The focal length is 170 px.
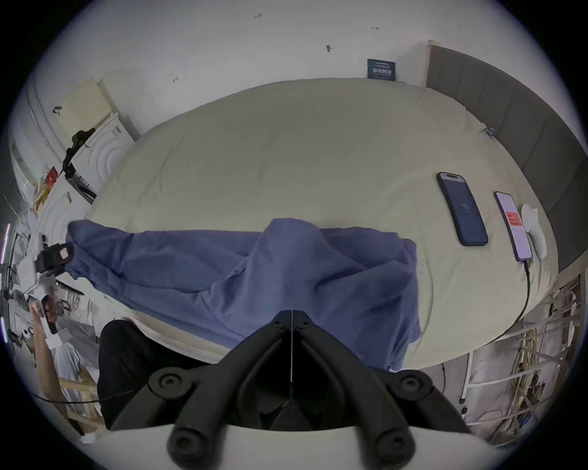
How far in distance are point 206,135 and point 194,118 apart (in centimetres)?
39.8

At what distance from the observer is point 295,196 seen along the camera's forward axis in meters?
0.271

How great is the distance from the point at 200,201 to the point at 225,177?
0.227ft

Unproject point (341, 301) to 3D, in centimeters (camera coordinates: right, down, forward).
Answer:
(4.3, 6.1, 14.8)

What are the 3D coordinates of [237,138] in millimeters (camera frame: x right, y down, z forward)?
(-147, -252, 394)

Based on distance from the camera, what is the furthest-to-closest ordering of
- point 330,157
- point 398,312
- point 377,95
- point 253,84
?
1. point 253,84
2. point 377,95
3. point 330,157
4. point 398,312

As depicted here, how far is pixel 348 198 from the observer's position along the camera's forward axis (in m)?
0.254

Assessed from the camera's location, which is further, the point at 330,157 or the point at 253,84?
the point at 253,84

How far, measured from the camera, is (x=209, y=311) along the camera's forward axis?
0.594 ft

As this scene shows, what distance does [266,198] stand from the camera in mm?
279

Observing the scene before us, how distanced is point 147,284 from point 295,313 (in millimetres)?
280

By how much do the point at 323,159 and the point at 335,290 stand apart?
0.245 meters

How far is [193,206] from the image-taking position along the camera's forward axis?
30.2 centimetres

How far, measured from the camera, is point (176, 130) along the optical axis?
2.009ft

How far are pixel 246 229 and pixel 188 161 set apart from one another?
31.6 centimetres

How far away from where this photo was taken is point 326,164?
295mm

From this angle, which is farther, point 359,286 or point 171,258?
point 171,258

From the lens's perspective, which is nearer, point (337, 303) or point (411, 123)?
point (337, 303)

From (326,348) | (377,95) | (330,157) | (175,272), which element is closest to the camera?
(326,348)

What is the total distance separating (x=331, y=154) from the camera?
12.07 inches

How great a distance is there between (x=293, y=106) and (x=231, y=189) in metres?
0.381

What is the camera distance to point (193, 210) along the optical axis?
297 mm

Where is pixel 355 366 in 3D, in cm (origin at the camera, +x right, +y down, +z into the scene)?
(2.2, 4.8, 4.9)
